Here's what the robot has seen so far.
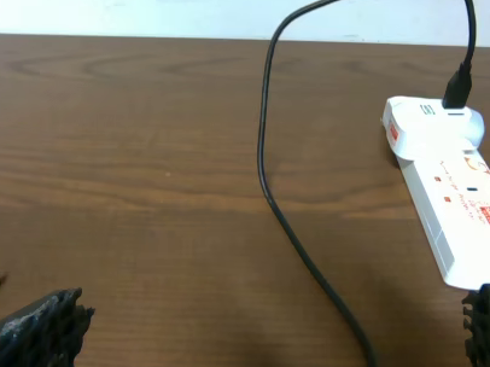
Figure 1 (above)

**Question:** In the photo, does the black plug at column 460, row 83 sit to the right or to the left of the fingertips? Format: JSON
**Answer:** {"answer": "right"}

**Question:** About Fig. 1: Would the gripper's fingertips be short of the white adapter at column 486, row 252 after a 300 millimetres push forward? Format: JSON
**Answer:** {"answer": false}

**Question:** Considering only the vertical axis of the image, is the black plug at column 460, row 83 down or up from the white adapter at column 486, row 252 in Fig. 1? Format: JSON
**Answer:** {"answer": "up"}

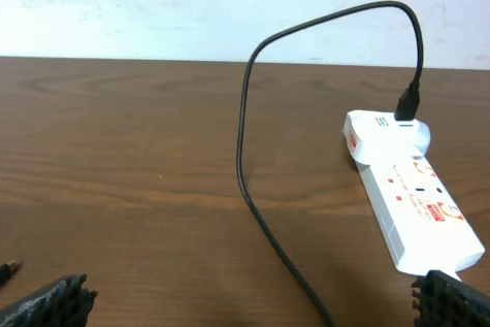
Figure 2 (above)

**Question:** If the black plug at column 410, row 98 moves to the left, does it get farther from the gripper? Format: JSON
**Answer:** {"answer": false}

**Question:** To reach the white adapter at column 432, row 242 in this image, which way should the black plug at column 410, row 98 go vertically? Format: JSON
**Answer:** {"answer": "down"}

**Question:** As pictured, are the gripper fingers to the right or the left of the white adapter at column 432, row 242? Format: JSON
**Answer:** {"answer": "left"}

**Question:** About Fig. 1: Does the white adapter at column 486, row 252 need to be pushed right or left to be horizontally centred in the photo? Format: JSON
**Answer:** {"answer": "left"}

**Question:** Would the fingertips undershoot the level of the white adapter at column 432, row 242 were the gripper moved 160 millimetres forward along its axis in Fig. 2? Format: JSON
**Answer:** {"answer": false}

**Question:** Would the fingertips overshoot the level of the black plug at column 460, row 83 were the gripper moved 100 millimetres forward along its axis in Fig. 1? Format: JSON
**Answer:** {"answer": false}

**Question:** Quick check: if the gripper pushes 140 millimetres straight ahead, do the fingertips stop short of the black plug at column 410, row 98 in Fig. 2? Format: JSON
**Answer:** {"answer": true}

